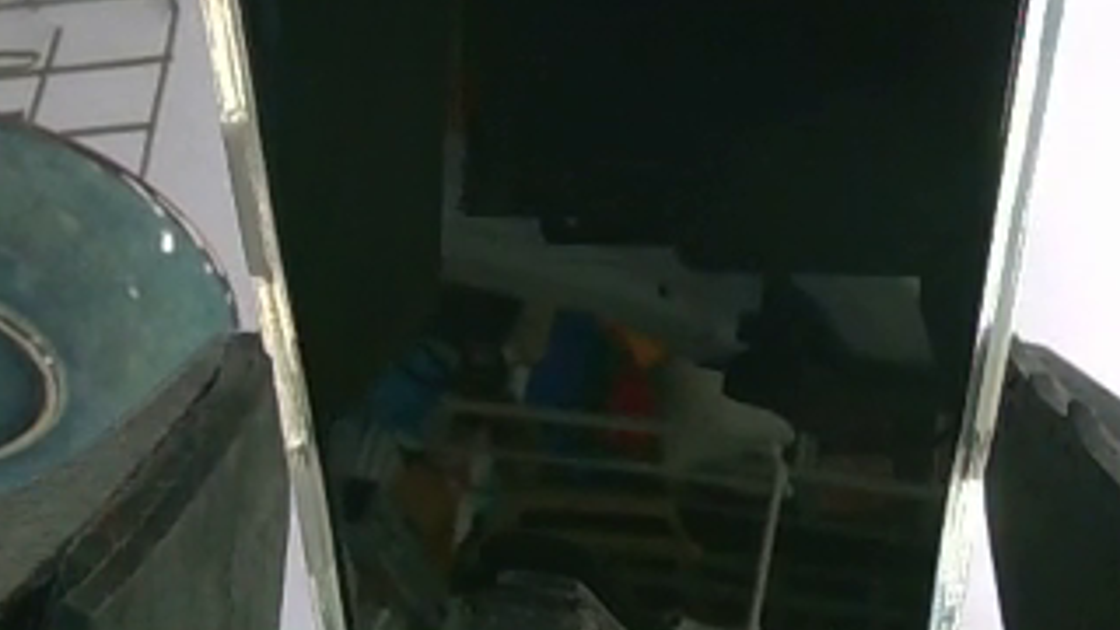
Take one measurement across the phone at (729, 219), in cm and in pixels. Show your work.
Real span ≈ 7.8 cm
Opposite edges: (242, 203), (1019, 230)
Span in pixels = sqrt((1019 - 242)^2 + (230 - 203)^2) = 777 px
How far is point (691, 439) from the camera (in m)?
0.152
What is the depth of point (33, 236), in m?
0.448
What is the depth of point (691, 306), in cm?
14.3
